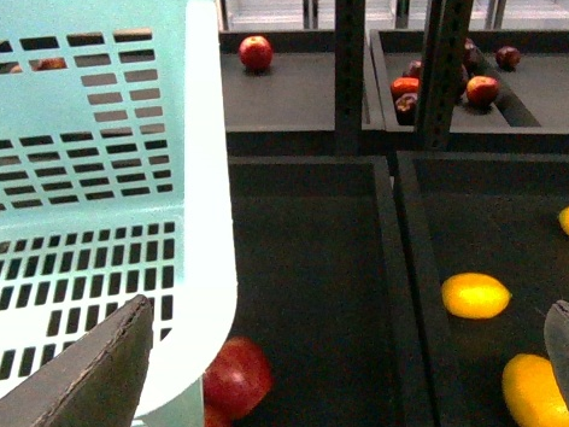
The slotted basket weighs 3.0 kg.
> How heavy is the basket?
The basket weighs 3.0 kg.
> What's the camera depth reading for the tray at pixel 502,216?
approximately 782mm
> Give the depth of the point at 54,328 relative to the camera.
approximately 385mm
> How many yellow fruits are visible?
Three yellow fruits are visible.
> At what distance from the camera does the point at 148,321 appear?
approximately 100mm
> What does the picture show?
A pale green and white slotted basket stands in front of black bins holding red and yellow fruits.
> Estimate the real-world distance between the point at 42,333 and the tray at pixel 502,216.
approximately 687mm
